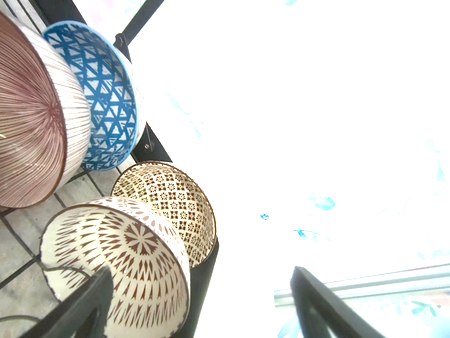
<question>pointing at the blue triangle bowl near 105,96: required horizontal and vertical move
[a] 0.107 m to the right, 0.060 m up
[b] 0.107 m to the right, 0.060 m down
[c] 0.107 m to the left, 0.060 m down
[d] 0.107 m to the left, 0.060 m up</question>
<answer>[d]</answer>
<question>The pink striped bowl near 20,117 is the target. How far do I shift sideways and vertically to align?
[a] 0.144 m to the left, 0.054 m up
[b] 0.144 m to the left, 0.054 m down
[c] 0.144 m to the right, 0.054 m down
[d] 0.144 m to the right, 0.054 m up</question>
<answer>[a]</answer>
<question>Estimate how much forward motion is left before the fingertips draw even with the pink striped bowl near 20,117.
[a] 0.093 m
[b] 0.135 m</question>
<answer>[a]</answer>
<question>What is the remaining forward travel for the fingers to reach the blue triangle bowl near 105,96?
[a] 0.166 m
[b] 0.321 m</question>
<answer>[a]</answer>
